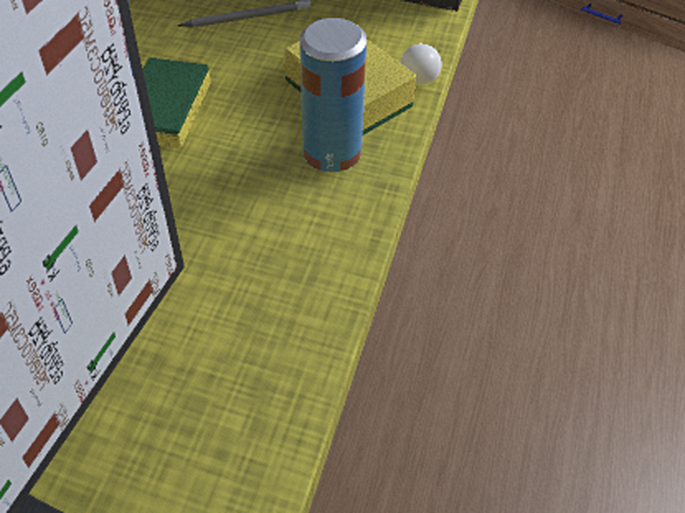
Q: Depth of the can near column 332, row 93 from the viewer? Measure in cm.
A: 64.8
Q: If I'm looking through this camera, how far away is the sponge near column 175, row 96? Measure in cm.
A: 75.1
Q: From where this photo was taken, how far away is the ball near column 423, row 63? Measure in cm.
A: 76.9
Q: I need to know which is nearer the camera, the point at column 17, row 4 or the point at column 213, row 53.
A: point at column 17, row 4
